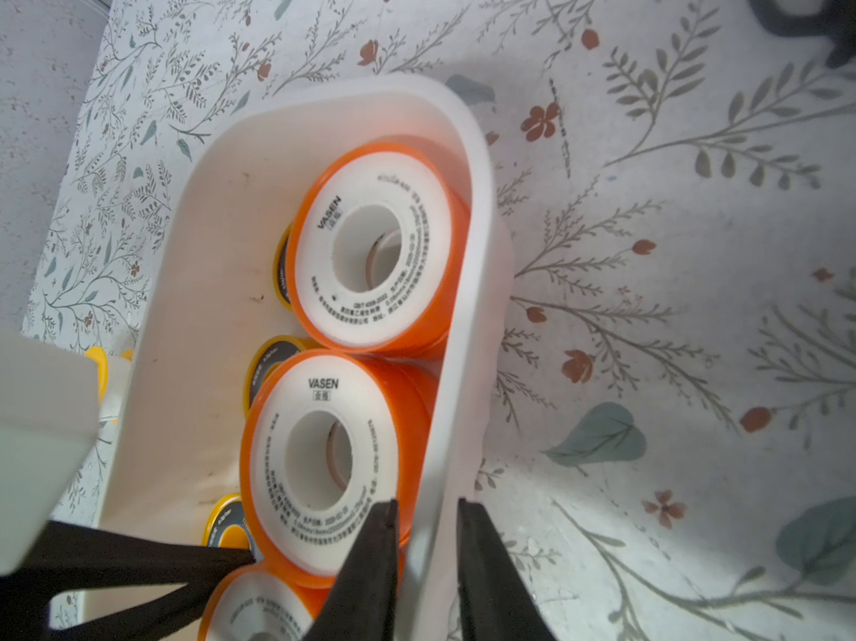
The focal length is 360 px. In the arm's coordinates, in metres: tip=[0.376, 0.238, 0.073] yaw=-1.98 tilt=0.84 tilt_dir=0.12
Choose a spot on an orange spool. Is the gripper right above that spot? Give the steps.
Orange spool: at (403, 305)
Spot straight below the gripper: (427, 525)
Gap right in the image ≈ -0.012 m
Gap up in the image ≈ 0.059 m
Image right, in the arm's axes = (cos(yaw), sin(yaw)) = (cos(-1.98), sin(-1.98)) = (-0.398, -0.917)
Image up, in the arm's axes = (-sin(yaw), cos(yaw)) = (0.917, -0.398)
Move = gap right · image right + gap up · image up = -0.012 · (-0.398, -0.917) + 0.059 · (0.917, -0.398) = (0.059, -0.012) m
New position = tip + move = (0.376, 0.238) + (0.059, -0.012) = (0.435, 0.226) m
Length of the move = √(0.059² + (-0.012)²) = 0.060 m
Lined up (within 0.02 m)? 0.060 ≥ 0.02, so no
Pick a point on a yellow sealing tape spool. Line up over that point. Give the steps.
Yellow sealing tape spool: at (259, 367)
Spot straight below the gripper: (427, 525)
Gap right in the image ≈ -0.124 m
Gap up in the image ≈ 0.048 m
Image right, in the arm's axes = (cos(yaw), sin(yaw)) = (cos(-1.98), sin(-1.98)) = (-0.398, -0.917)
Image up, in the arm's axes = (-sin(yaw), cos(yaw)) = (0.917, -0.398)
Move = gap right · image right + gap up · image up = -0.124 · (-0.398, -0.917) + 0.048 · (0.917, -0.398) = (0.093, 0.095) m
New position = tip + move = (0.376, 0.238) + (0.093, 0.095) = (0.469, 0.333) m
Length of the move = √(0.093² + 0.095²) = 0.133 m
Already lined up (within 0.02 m)? 0.133 ≥ 0.02, so no
